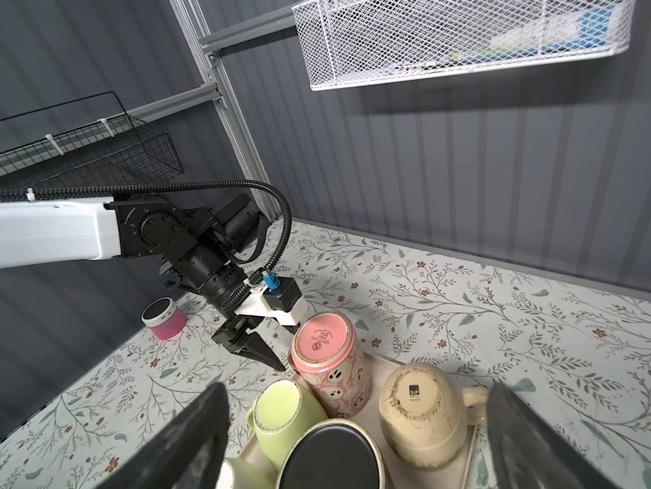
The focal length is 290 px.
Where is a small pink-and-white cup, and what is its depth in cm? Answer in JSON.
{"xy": [163, 318], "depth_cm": 58.6}
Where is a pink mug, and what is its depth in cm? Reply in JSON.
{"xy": [325, 354], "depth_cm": 35.3}
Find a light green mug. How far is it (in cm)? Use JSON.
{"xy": [284, 412], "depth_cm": 32.9}
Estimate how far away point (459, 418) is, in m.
0.308
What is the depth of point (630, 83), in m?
0.351
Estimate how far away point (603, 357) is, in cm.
39.0
